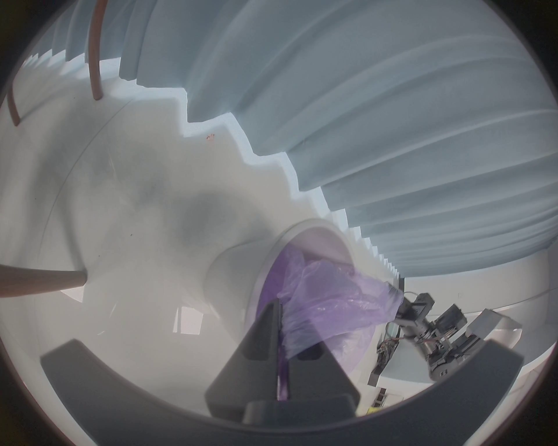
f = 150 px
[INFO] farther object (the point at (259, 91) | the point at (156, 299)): the point at (259, 91)
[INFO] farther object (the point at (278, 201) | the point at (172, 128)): the point at (278, 201)
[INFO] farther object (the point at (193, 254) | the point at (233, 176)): the point at (233, 176)
